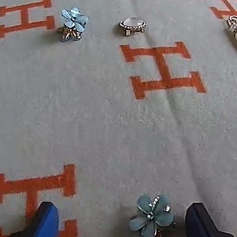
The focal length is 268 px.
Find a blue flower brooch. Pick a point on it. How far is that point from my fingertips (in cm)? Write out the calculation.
Where the fingertips would meet: at (118, 211), depth ≈ 13.1 cm
Blue flower brooch: at (151, 218), depth ≈ 12.2 cm
Forward = object depth - fingertip depth = 12.2 - 13.1 = -0.9 cm
Right of the fingertips ≈ 1.6 cm
Down from the fingertips ≈ 0.1 cm
Distance = sqrt(forward^2 + right^2 + down^2) = sqrt((-0.9)^2 + 1.6^2 + 0.1^2) = 1.8 cm
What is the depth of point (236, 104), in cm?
15.5
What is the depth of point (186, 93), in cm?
15.6
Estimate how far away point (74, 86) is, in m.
0.156
